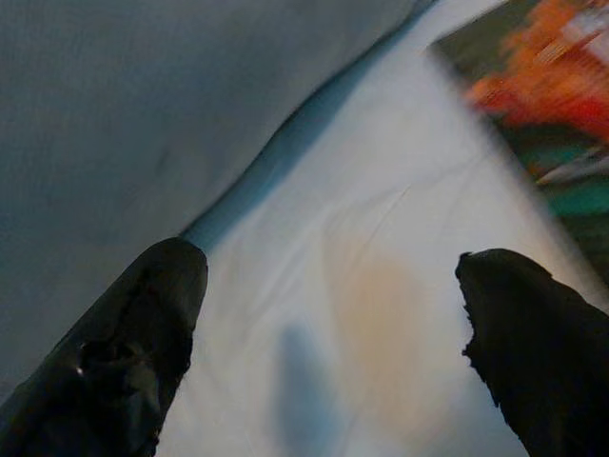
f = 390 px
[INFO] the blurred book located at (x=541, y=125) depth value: 15.5 cm.
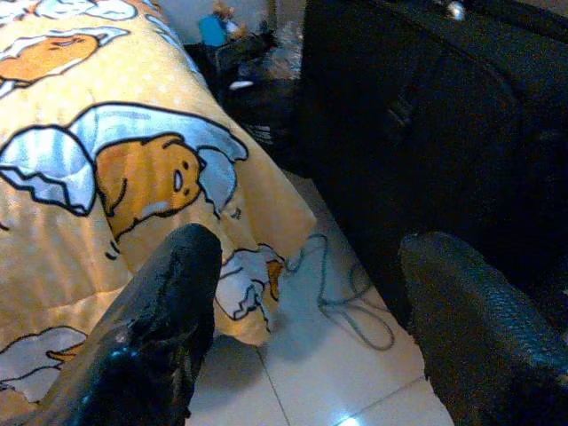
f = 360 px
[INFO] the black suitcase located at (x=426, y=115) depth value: 55.9 cm.
